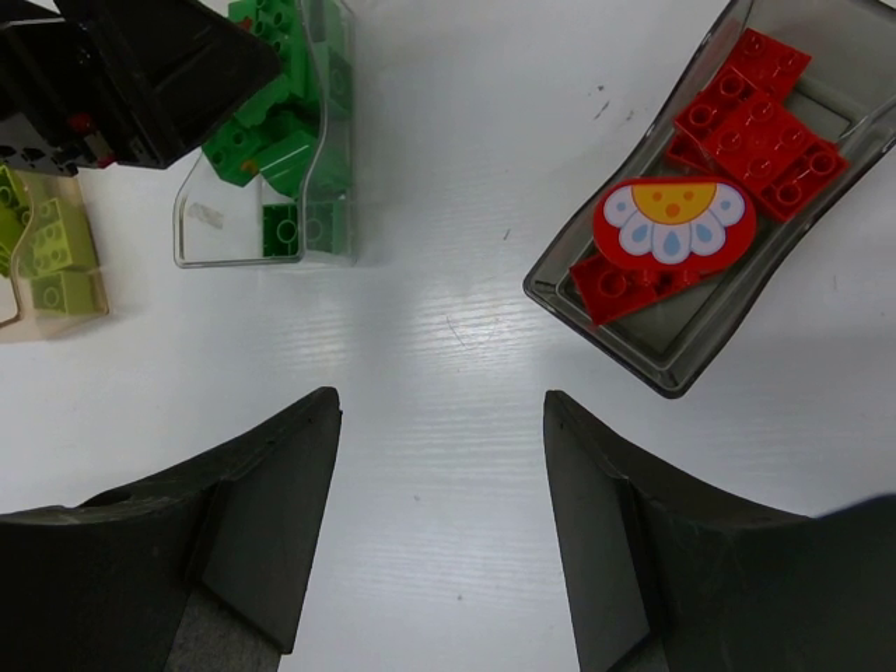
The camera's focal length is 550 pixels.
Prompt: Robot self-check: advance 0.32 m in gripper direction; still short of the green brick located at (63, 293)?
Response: No

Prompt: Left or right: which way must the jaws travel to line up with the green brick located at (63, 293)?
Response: Hmm, left.

